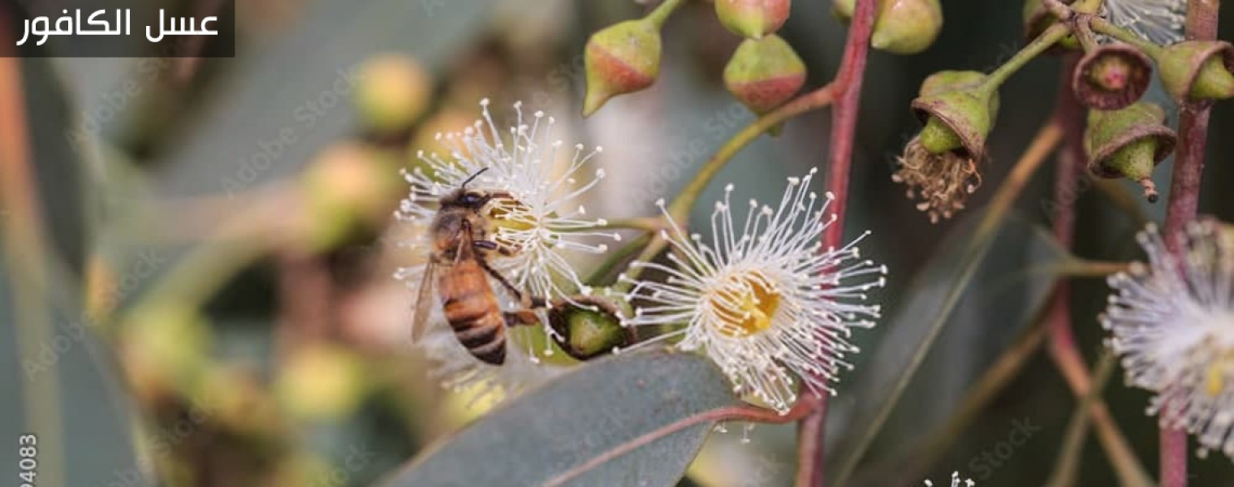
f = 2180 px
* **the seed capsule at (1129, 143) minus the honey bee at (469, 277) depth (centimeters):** -2
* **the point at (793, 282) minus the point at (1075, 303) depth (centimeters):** -3
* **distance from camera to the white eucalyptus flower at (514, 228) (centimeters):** 17
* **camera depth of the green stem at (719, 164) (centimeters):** 16
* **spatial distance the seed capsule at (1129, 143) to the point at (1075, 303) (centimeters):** 5
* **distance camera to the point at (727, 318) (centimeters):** 16
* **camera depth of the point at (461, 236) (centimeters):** 17
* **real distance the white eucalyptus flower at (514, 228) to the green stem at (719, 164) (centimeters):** 2
